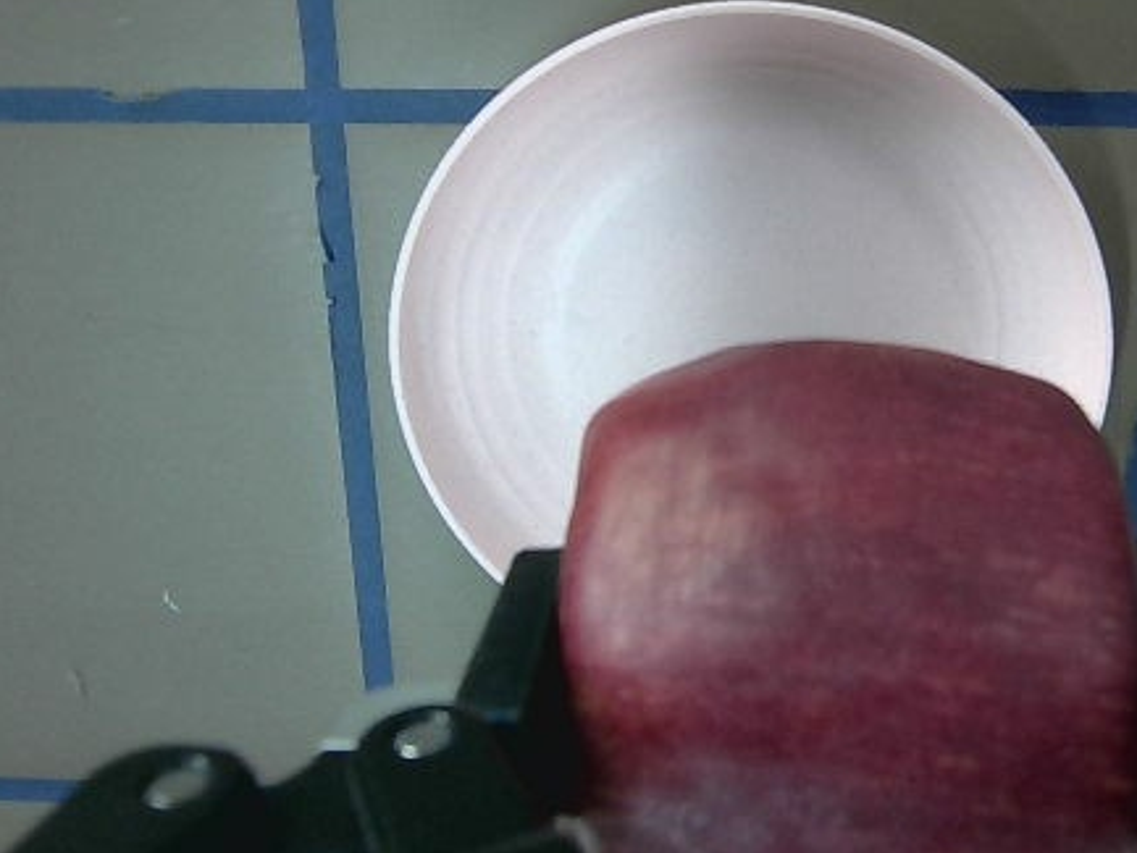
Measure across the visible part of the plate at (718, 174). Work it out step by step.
Actual span ≈ 18.5 cm
Opposite edges: (388, 343), (1059, 169)
Apparent span = √((1059 − 388)² + (343 − 169)²) = 693 px
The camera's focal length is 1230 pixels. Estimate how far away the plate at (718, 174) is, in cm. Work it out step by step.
Depth = focal length × actual span ÷ apparent span = 1230 × 18.5 ÷ 693 = 32.8 cm
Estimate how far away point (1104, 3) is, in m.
0.330
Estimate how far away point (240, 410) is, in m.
0.377
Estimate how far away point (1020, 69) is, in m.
0.337
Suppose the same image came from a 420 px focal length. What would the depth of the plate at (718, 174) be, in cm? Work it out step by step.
Depth = focal length × actual span ÷ apparent span = 420 × 18.5 ÷ 693 = 11.2 cm
